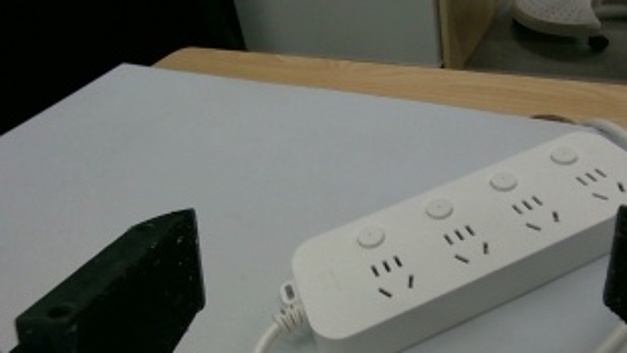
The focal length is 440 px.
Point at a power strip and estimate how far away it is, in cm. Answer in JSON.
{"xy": [428, 263], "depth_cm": 21.2}
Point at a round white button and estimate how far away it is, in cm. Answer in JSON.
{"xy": [371, 234], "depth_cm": 22.9}
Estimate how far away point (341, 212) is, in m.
0.286
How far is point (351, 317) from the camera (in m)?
0.199
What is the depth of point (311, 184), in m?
0.312
